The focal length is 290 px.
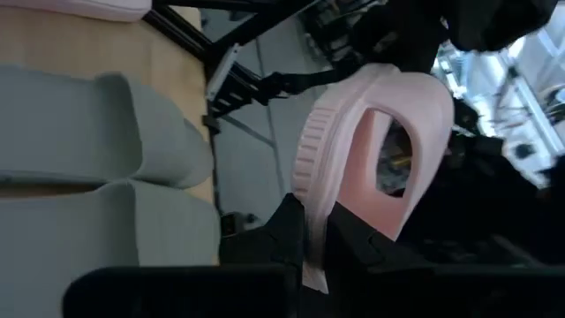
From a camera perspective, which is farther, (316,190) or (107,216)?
(107,216)

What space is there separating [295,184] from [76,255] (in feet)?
0.65

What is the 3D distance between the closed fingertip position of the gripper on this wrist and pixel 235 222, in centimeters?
48.1

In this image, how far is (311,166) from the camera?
99 millimetres

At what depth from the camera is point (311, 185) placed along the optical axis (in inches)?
3.83

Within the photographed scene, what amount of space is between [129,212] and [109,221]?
0.64 inches

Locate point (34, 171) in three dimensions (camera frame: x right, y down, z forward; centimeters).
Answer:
(-17.5, 0.7, 19.9)

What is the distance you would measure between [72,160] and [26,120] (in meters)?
0.04

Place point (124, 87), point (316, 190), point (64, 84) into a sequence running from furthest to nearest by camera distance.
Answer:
point (124, 87), point (64, 84), point (316, 190)

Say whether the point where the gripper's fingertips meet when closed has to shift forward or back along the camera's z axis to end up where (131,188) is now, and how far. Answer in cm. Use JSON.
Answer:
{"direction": "forward", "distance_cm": 14.2}

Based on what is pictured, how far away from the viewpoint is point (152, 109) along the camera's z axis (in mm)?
292

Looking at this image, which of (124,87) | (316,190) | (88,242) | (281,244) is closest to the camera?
(281,244)

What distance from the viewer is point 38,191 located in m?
0.21

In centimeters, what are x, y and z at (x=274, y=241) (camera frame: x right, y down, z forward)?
(-0.2, 1.9, 6.9)

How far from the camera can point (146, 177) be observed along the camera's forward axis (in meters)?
0.26

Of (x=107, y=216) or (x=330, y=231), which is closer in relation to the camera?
(x=330, y=231)

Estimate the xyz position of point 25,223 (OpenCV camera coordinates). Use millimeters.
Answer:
(-172, 41, 188)

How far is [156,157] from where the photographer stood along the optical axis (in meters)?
0.27

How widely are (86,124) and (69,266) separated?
11.6cm

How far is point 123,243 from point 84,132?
9.9 cm

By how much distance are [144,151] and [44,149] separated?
73 millimetres

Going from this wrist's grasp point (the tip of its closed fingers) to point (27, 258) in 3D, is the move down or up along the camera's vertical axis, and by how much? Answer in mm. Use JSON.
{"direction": "down", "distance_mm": 43}

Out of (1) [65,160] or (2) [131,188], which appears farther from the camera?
(2) [131,188]

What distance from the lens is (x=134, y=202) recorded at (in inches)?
9.72

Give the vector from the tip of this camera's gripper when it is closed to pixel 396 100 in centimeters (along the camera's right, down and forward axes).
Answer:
(3.5, -4.4, 0.5)

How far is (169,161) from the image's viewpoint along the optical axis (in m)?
0.29

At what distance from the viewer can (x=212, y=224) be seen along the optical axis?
12.49 inches
